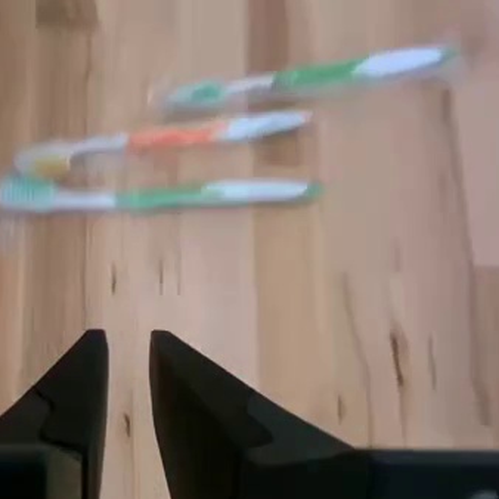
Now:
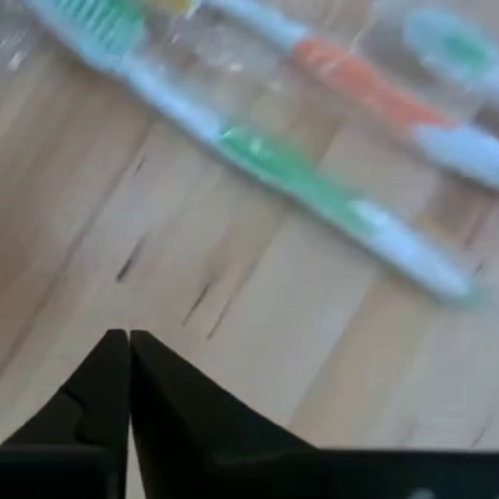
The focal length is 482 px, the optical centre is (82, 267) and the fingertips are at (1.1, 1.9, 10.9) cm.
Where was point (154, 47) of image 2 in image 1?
[63, 188]
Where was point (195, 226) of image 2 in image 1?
[134, 246]
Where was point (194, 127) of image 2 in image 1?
[103, 206]
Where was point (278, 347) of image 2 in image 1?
[222, 278]
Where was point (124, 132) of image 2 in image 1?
[74, 228]
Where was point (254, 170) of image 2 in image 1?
[140, 206]
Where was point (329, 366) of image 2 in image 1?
[260, 272]
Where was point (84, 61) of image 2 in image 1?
[38, 212]
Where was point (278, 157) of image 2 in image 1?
[149, 193]
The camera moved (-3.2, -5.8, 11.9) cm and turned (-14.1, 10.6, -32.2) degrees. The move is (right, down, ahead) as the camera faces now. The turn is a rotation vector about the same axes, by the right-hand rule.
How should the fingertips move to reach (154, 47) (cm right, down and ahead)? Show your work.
In image 1: (63, 188)
Lens distortion: small
Without the rotation = (63, 188) rotated by (14.1, -10.6, 32.2) degrees = (56, 39)
Shift in x = 56 - 154 = -98 px
Pixels from centre = 56 - 82 = -26 px
Depth = (focal length * move right - pixels from centre * move ahead) / shift = (482 * (-3.2) - (-26) * 11.9) / (-98) = (-1542.4 - (-309.4)) / (-98) = -1233 / (-98) = 12.6 cm
Right of the camera = (x - centre x) * depth / focal length = (154 - 82) * 12.6 / 482 = 1.9 cm
Down from the camera = (y - centre y) * depth / focal length = (47 - 267) * 12.6 / 482 = -5.8 cm
From the fingertips = (right, down, depth) - fingertips = (1.9, -5.8, 12.6) - (1.1, 1.9, 10.9) = (0.8, -7.7, 1.7) cm
Is that point where the fingertips would close? no
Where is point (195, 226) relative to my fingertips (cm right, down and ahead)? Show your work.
In image 1: (134, 246)
Lens distortion: small
Without the rotation = (134, 246) rotated by (14.1, -10.6, 32.2) degrees = (86, 137)
Shift in x = 86 - 195 = -109 px
Pixels from centre = 86 - 82 = 4 px
Depth = (focal length * move right - pixels from centre * move ahead) / shift = (482 * (-3.2) - 4 * 11.9) / (-109) = (-1542.4 - 47.6) / (-109) = -1590 / (-109) = 14.6 cm
Right of the camera = (x - centre x) * depth / focal length = (195 - 82) * 14.6 / 482 = 3.4 cm
Down from the camera = (y - centre y) * depth / focal length = (226 - 267) * 14.6 / 482 = -1.2 cm
From the fingertips = (right, down, depth) - fingertips = (3.4, -1.2, 14.6) - (1.1, 1.9, 10.9) = (2.3, -3.1, 3.7) cm
Is that point where the fingertips would close? no
